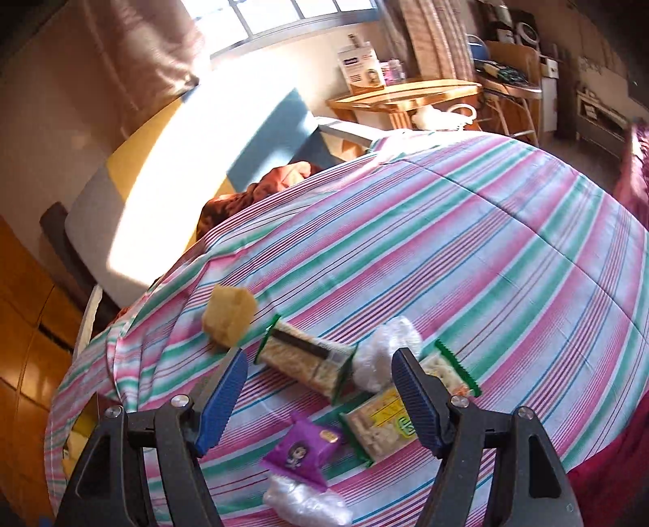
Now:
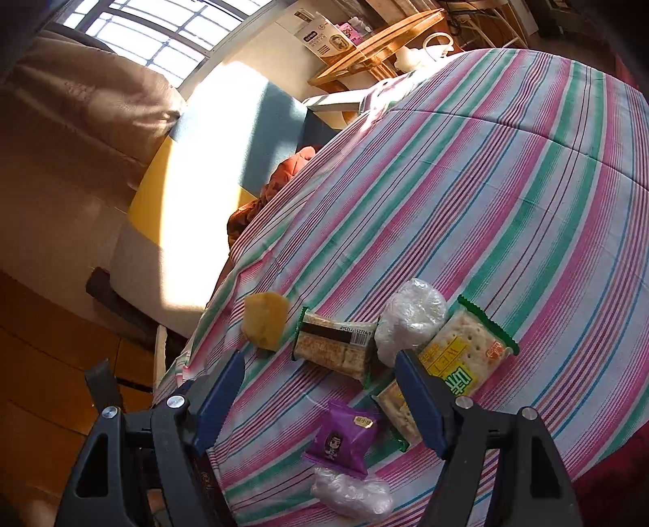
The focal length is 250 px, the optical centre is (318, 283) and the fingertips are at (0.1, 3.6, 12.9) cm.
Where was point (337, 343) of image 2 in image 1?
[311, 357]
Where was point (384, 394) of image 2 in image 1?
[355, 413]
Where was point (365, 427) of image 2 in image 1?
[330, 441]
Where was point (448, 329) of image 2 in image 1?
[423, 366]
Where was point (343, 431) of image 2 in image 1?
[310, 443]
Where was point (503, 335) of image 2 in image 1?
[468, 380]
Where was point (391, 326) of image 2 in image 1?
[374, 353]
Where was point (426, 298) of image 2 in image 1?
[408, 336]
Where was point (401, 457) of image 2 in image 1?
[357, 475]
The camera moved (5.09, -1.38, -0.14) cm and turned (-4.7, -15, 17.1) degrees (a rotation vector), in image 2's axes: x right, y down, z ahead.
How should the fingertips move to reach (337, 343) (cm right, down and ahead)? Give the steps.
In image 1: (311, 357)
Lens distortion: small
Without the rotation = (311, 357) rotated by (4.7, 15, -17.1) degrees = (396, 327)
Shift in x = 396 − 337 = 59 px
Pixels from centre = 396 − 318 = 78 px
Depth = (focal length × move right − pixels from centre × move ahead) ÷ shift = (250 × 5.09 − 78 × (-0.14)) ÷ 59 = (1272.5 − (-10.92)) ÷ 59 = 1283.42 ÷ 59 = 21.8 cm
Right of the camera ≈ 1.6 cm
Down from the camera ≈ 5.4 cm
Offset = (right, down, depth) − fingertips = (1.6, 5.4, 21.8) − (0.1, 3.6, 12.9) = (1.5, 1.8, 8.9) cm
Is that point where the fingertips would close? no
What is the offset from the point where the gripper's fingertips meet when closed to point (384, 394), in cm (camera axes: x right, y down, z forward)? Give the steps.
In image 1: (355, 413)
Lens distortion: noticeable, but triangulation still works here
Without the rotation = (355, 413) rotated by (4.7, 15, -17.1) degrees = (460, 372)
Shift in x = 460 − 384 = 76 px
Pixels from centre = 460 − 318 = 142 px
Depth = (focal length × move right − pixels from centre × move ahead) ÷ shift = (250 × 5.09 − 142 × (-0.14)) ÷ 76 = (1272.5 − (-19.88)) ÷ 76 = 1292.38 ÷ 76 = 17.0 cm
Right of the camera ≈ 4.9 cm
Down from the camera ≈ 8.4 cm
Offset = (right, down, depth) − fingertips = (4.9, 8.4, 17.0) − (0.1, 3.6, 12.9) = (4.8, 4.8, 4.1) cm
Is that point where the fingertips would close? no
